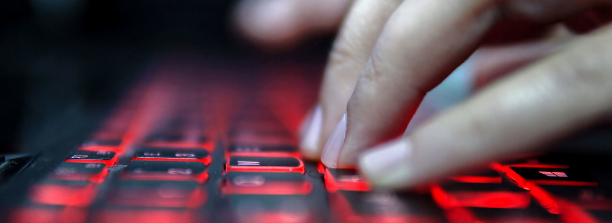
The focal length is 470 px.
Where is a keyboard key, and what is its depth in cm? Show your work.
Pixel: (481, 195)
Endpoints: (432, 194), (530, 197)
Size in pixels = √((530 − 432)² + (197 − 194)²) = 98 px
Actual size ≈ 1.6 cm
Distance = focal length × actual size / size in pixels = 470 × 1.6 / 98 = 7.7 cm
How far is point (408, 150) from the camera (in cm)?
7.2
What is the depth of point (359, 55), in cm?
10.4
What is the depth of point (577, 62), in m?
0.065
